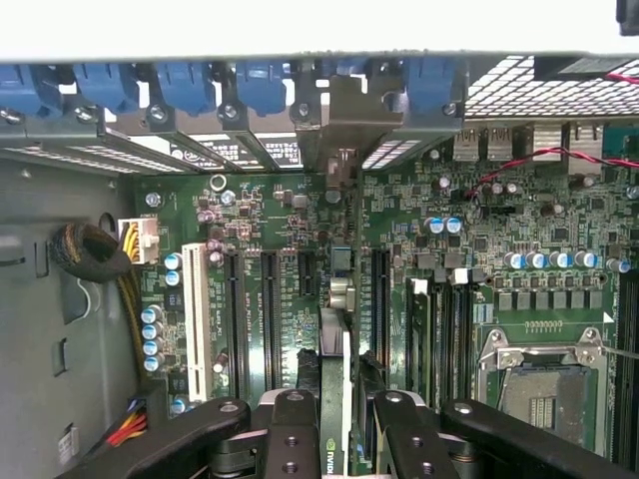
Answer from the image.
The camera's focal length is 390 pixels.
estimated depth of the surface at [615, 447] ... 23cm
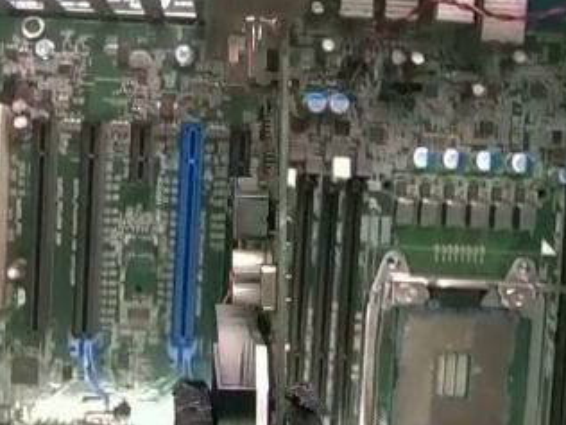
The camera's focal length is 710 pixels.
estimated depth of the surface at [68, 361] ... 29cm
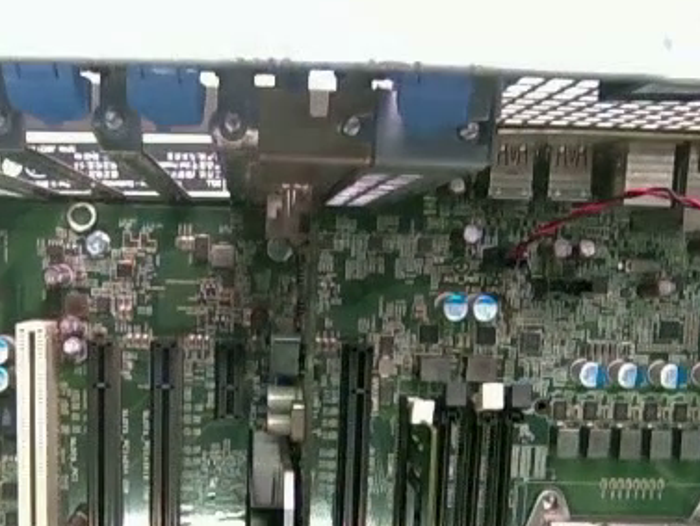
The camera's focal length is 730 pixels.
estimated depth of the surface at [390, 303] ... 24cm
